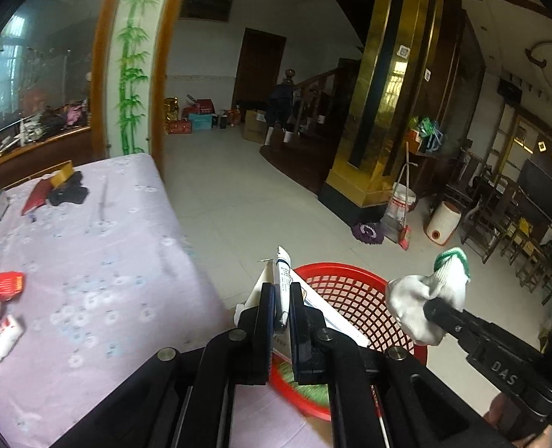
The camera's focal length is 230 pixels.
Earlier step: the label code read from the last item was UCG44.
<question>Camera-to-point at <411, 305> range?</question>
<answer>0.15 metres.</answer>
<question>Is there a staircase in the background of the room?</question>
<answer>Yes, there is.</answer>
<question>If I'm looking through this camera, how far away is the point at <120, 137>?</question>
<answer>0.79 metres.</answer>
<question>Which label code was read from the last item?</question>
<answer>The label code was UCG44.</answer>
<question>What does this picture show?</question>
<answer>A black gripper reaches over a red container with holes beside a table with a pale flowered cover, in a room with a staircase and a shiny gold-and-black pillar.</answer>
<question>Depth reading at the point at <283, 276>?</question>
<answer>0.12 metres.</answer>
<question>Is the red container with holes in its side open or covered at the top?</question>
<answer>The red container is open at the top.</answer>
